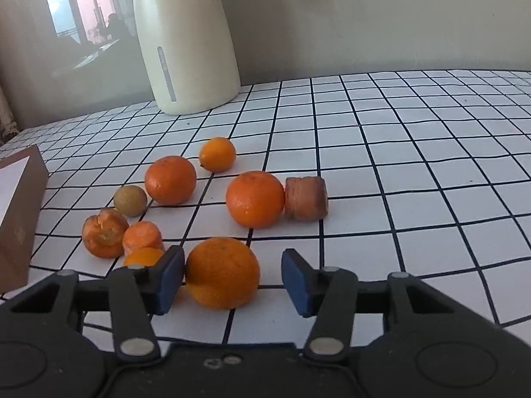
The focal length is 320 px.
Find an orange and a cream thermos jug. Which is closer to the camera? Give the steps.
Orange: pixel (222, 270), depth ≈ 15.2 cm
Cream thermos jug: pixel (184, 37), depth ≈ 39.2 cm
Depths: 15.2 < 39.2
Answer: orange
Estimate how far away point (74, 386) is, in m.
0.041
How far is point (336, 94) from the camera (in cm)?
40.6
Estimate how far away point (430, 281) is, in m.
0.145
